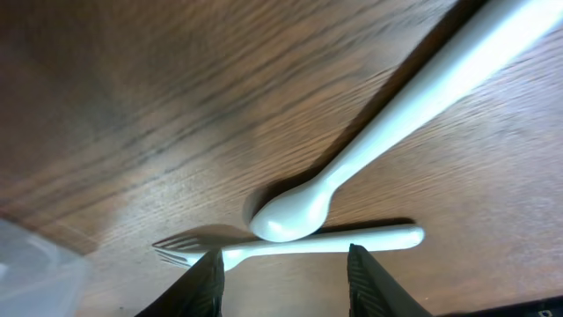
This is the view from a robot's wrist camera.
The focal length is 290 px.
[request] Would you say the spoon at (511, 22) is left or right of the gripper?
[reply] Right
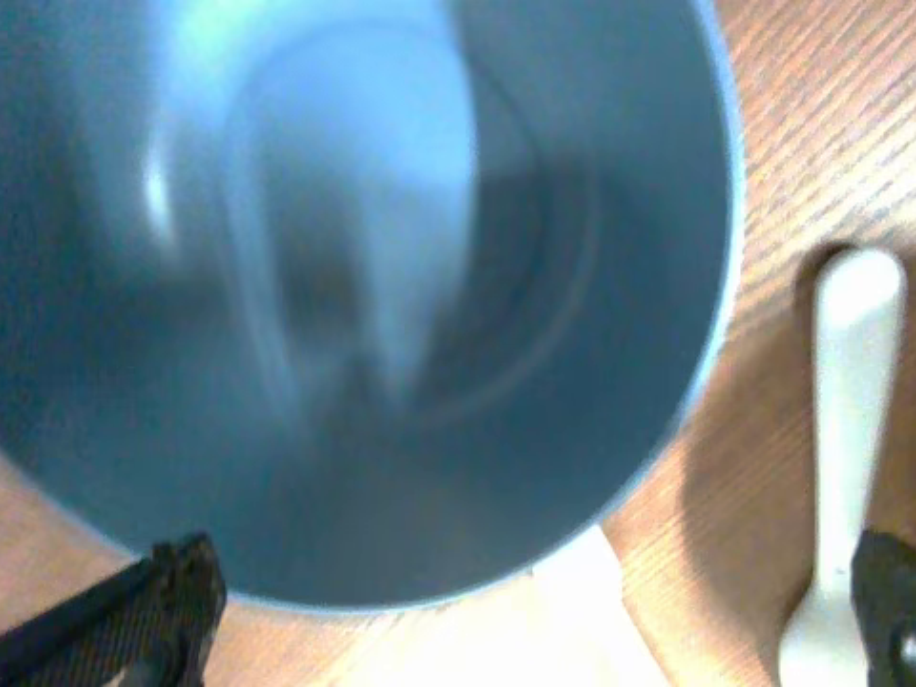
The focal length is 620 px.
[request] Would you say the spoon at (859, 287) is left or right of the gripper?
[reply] Right
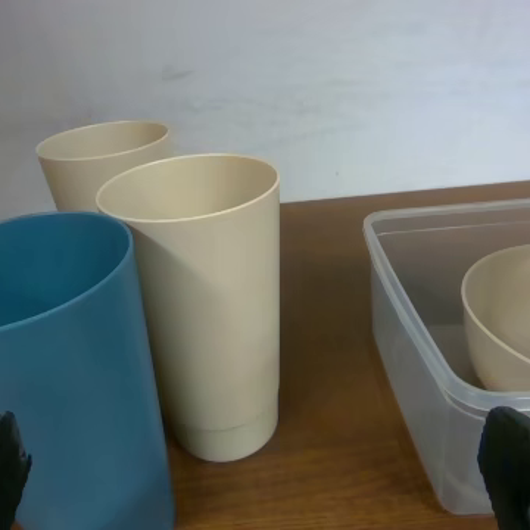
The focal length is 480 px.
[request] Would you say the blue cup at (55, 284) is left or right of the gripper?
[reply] Left
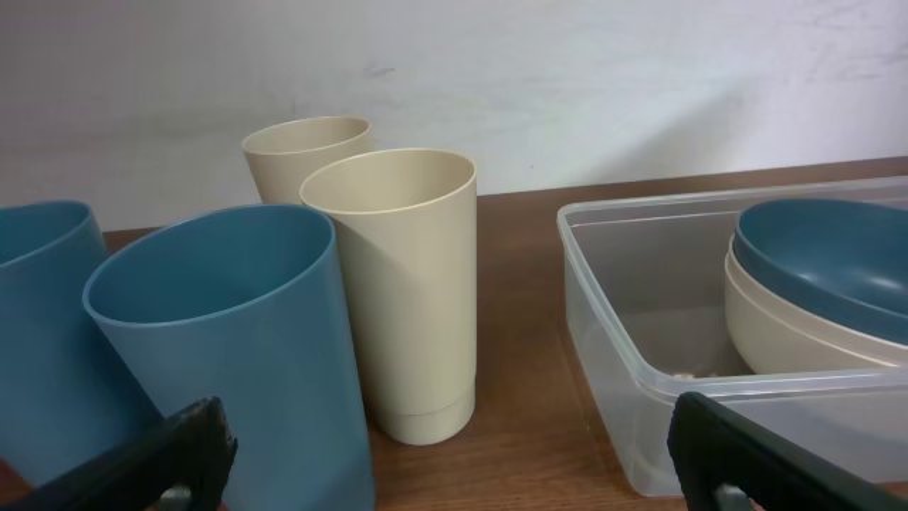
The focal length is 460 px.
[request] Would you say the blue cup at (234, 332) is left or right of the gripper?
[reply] Left
